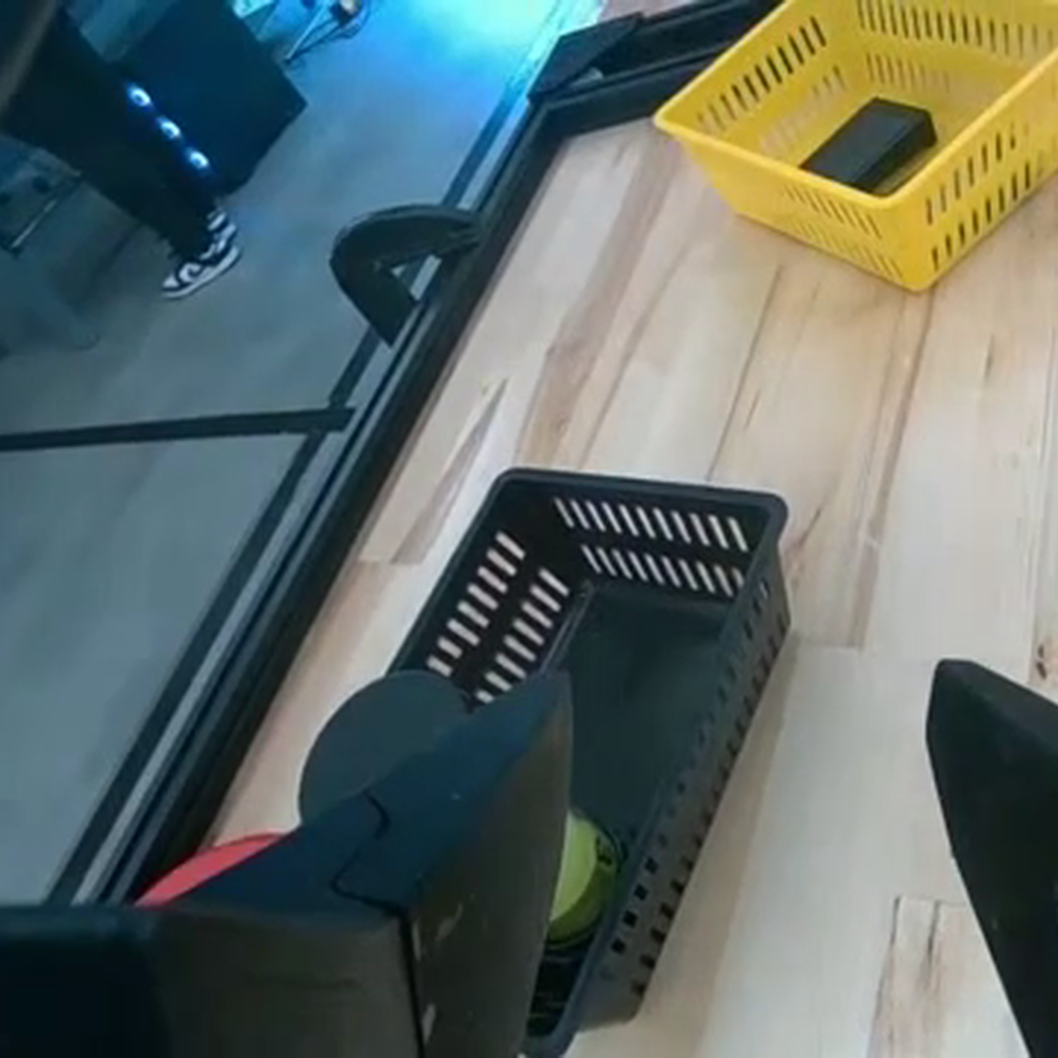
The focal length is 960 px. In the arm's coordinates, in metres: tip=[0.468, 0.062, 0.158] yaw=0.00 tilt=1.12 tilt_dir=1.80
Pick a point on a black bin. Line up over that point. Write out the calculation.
Black bin: pixel (612, 583)
Going straight down, the gripper lands at: (1019, 1033)
Offset right in the picture ~ -0.105 m
Offset up in the picture ~ 0.156 m
Picture right, in the arm's axes = (cos(yaw), sin(yaw)) = (cos(0.00), sin(0.00)) = (1.000, 0.000)
Picture up, in the arm's axes = (-sin(yaw), cos(yaw)) = (0.000, 1.000)
Move = offset right * picture right + offset up * picture up = -0.105 * (1.000, 0.000) + 0.156 * (0.000, 1.000) = (-0.105, 0.156) m
New position = tip + move = (0.468, 0.062) + (-0.105, 0.156) = (0.363, 0.218) m
Distance to move = sqrt((-0.105)**2 + 0.156**2) = 0.188 m
Lined up before the move (within 0.02 m)? 0.188 >= 0.02, so no
